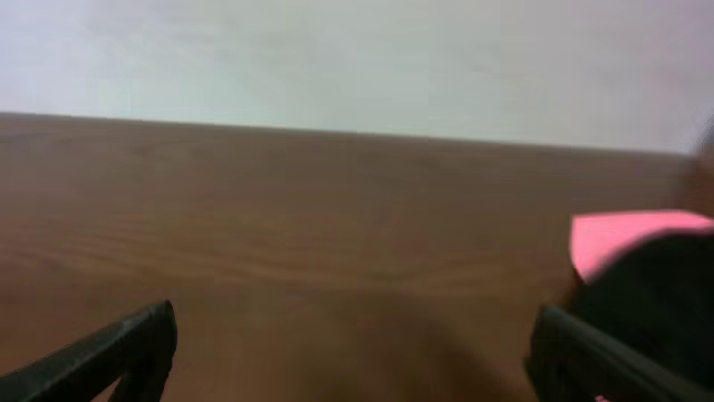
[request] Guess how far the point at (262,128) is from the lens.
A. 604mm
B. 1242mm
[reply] A
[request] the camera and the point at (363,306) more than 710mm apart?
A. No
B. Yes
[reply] A
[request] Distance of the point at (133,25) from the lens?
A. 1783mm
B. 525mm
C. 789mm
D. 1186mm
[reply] B
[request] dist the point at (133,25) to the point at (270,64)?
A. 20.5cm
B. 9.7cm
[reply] A
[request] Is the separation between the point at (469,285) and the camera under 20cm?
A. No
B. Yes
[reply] A
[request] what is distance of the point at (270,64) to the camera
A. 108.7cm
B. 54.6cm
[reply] B
